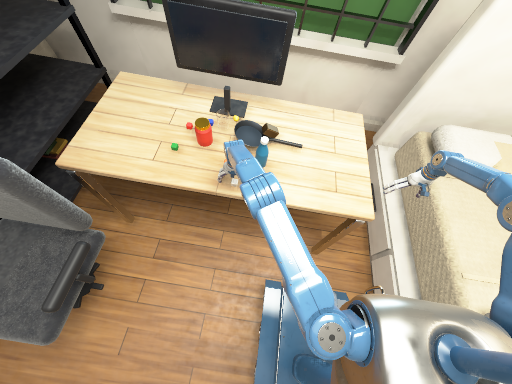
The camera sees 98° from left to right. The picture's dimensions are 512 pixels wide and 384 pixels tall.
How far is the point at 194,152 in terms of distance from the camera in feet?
3.673

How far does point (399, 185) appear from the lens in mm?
936

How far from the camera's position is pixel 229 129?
1.211 metres

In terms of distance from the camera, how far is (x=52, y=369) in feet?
4.087

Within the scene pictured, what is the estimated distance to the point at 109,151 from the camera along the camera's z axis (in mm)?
1077

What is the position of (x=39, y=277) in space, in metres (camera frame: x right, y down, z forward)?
(-0.970, 0.383, 1.004)

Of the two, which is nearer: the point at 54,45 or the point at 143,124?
the point at 143,124

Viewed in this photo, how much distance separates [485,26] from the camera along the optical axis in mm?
1084

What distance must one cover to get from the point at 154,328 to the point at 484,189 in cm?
169.2

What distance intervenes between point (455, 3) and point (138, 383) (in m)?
2.990

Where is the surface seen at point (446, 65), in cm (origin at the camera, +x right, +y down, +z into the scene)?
(107.3, -71.3, 126.2)

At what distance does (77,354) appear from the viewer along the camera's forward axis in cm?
128.6

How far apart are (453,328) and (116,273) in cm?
171.8

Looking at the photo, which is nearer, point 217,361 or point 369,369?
point 369,369

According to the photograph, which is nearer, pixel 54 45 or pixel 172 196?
pixel 172 196

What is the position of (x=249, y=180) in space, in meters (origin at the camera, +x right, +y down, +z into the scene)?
(-0.016, -0.029, 0.565)

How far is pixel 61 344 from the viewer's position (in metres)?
1.300

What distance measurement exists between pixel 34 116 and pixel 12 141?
21.4 cm

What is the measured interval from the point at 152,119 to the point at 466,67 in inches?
69.25

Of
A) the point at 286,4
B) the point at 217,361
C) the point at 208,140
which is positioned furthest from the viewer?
the point at 286,4

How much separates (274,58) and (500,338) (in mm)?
1124

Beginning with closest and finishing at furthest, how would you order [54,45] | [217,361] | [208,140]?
1. [208,140]
2. [217,361]
3. [54,45]

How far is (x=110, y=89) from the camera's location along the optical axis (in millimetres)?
1271
